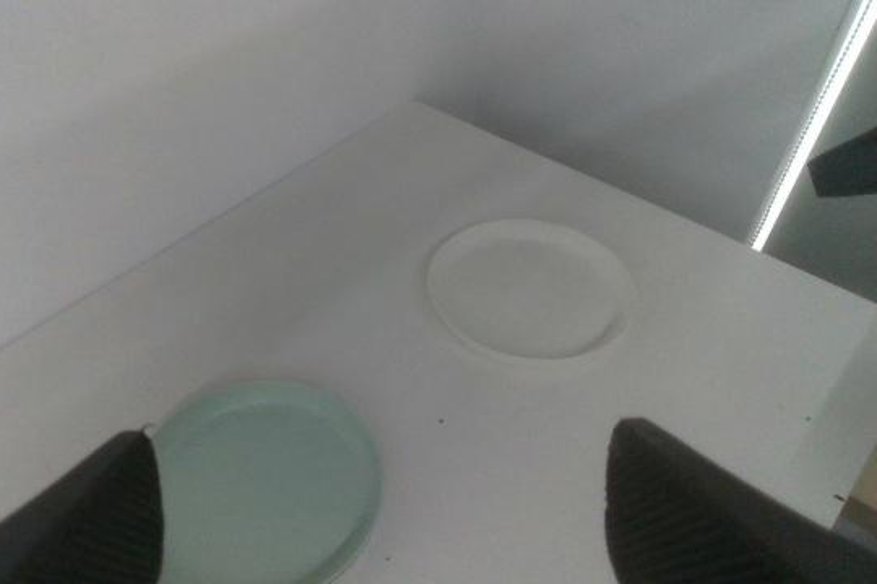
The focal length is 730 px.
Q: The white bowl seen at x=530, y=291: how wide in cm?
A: 18.7
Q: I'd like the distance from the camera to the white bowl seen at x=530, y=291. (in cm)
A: 69.5
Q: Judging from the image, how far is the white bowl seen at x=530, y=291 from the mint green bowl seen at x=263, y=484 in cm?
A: 30.4
